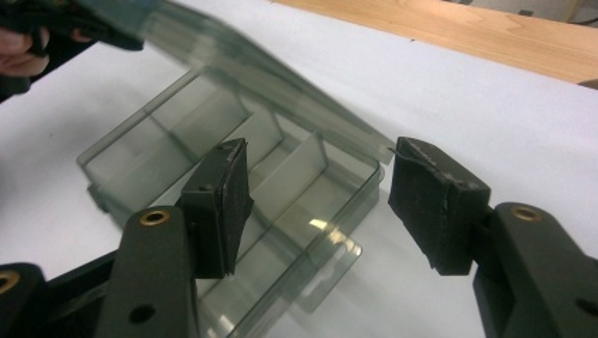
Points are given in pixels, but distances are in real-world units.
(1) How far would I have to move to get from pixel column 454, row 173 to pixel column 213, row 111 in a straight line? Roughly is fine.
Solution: 0.21 m
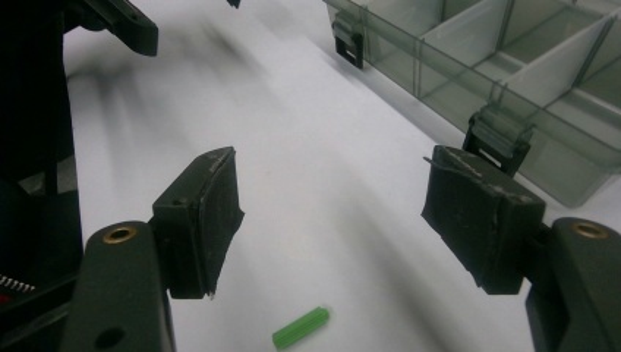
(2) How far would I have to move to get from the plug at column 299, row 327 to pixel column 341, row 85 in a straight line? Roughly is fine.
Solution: 0.15 m
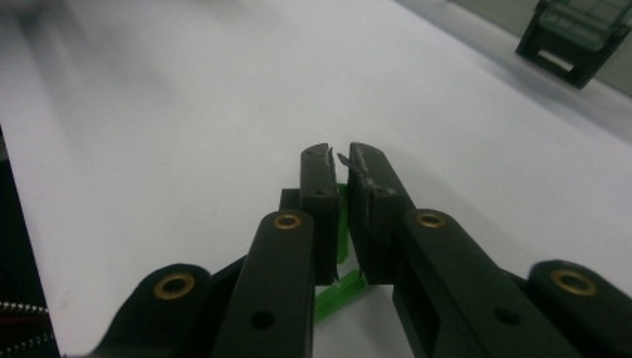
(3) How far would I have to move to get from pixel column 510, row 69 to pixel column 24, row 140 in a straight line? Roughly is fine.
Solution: 0.24 m
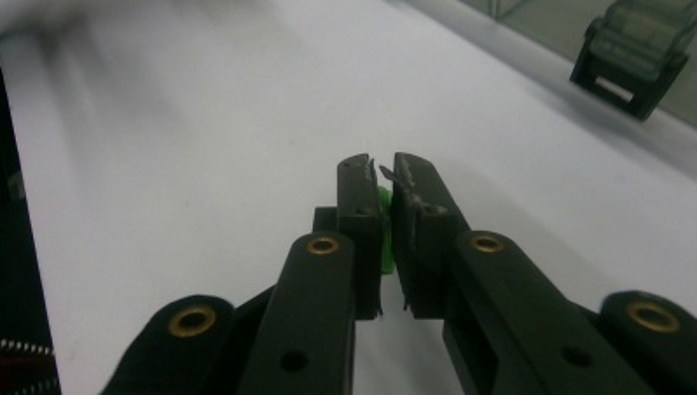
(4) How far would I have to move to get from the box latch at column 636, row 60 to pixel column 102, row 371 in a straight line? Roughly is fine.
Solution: 0.20 m
